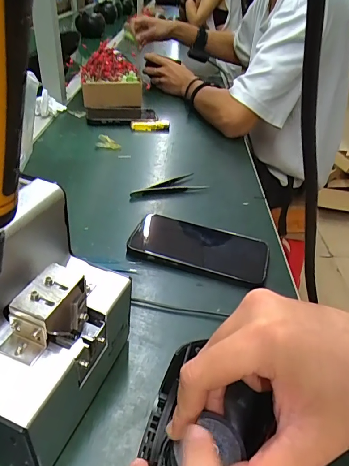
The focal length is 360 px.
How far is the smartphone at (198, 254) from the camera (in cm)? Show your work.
Opposite edges: (133, 230), (267, 268)
True span across the line of sight ≈ 16.6 cm
Span in the image = √((267 - 133)² + (268 - 230)²) = 139 px
Depth = focal length × true span / span in the image = 360 × 16.6 / 139 = 43.0 cm
